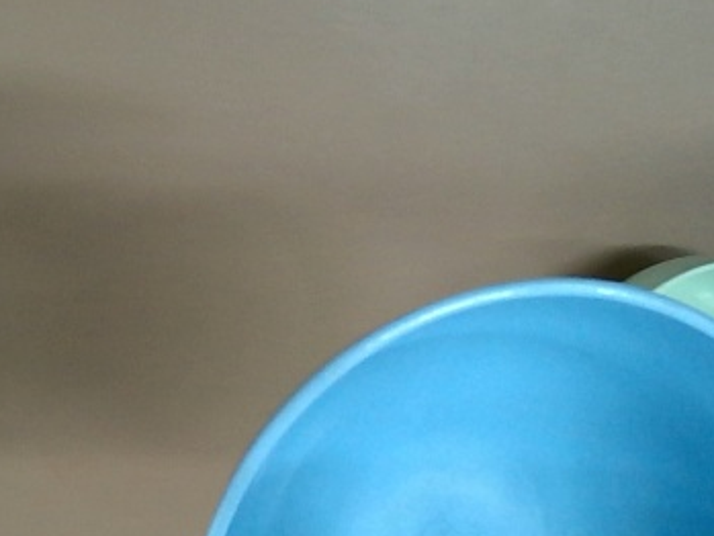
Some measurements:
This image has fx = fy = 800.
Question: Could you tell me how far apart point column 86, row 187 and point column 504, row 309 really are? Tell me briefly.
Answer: Just about 263 millimeters.

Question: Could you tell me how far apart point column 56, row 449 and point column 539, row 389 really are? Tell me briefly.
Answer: Just about 313 millimeters.

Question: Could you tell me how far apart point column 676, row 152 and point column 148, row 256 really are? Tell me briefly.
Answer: Just about 278 millimeters.

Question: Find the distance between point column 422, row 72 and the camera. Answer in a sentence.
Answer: It's roughly 393 millimeters from the lens.

